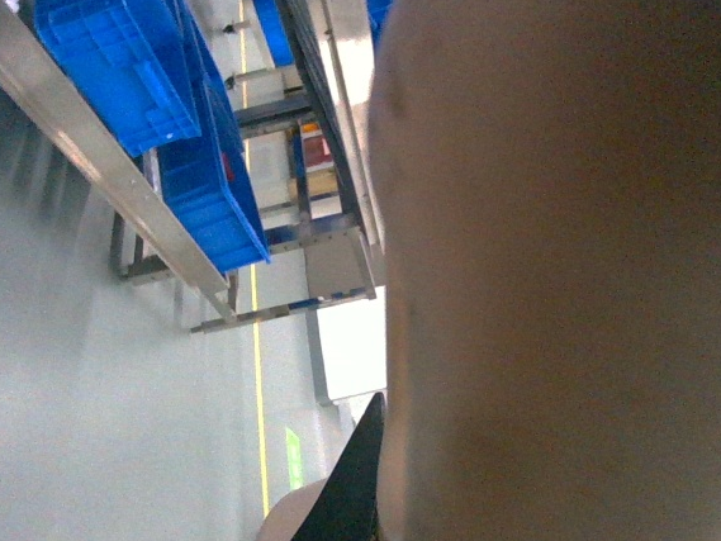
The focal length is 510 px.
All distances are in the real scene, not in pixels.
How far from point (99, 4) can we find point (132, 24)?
2.37 inches

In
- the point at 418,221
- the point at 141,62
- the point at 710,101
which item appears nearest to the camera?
the point at 710,101

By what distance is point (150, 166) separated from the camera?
1256mm

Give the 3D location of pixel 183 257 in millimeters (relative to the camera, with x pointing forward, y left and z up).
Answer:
(1375, 469, 34)

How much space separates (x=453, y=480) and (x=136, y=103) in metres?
1.15

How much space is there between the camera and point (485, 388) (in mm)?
61

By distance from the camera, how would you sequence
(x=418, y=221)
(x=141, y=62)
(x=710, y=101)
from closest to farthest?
(x=710, y=101) → (x=418, y=221) → (x=141, y=62)

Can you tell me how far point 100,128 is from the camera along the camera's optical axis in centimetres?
101.3

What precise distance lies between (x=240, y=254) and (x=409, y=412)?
144.2 cm

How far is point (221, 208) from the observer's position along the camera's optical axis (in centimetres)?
131.1

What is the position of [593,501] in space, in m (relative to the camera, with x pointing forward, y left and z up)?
(0.059, -0.028, -0.028)

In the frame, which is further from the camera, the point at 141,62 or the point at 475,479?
the point at 141,62

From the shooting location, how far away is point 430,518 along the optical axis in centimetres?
6.9

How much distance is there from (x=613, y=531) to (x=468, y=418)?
0.071ft

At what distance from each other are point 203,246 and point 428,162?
1.42 m

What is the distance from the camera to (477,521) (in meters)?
0.07

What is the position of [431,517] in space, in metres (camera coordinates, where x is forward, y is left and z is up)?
(0.069, -0.010, -0.034)

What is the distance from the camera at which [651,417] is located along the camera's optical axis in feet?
0.18

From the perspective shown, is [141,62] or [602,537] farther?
[141,62]

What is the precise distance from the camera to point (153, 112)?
107.9cm

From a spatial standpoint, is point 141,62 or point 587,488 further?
point 141,62

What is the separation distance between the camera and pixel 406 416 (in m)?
0.08
